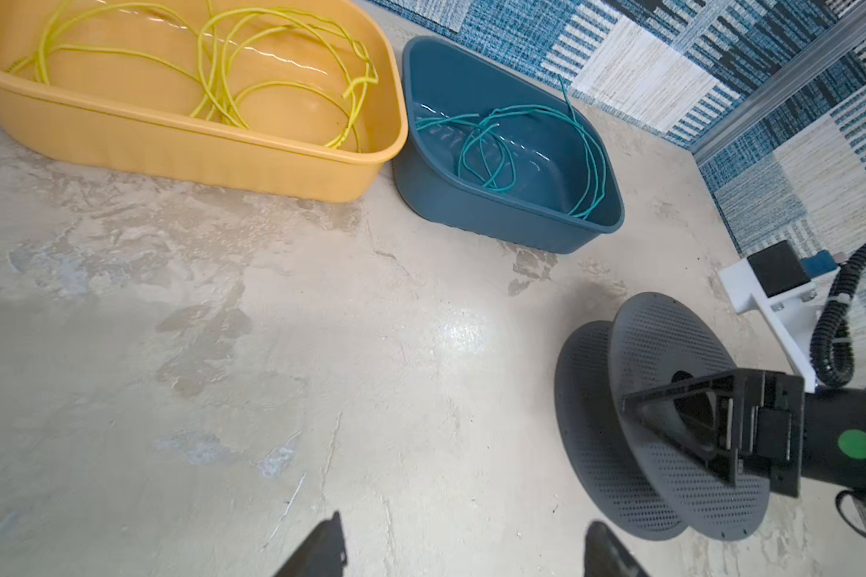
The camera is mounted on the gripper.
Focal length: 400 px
[request] Should the gripper head left in the camera's view if it wants to get sideways closer to the grey perforated round spool @ [661, 341]?
A: no B: yes
[reply] A: no
[request] Which way should the gripper move sideways to bump into the dark grey perforated spool @ [606, 469], right or left, from the camera's view?
A: left B: right
[reply] B: right
[request] If the photo is cropped starting at the lower edge, would the grey perforated round spool @ [661, 341] be removed before the dark grey perforated spool @ [606, 469]?
A: no B: yes
[reply] A: no
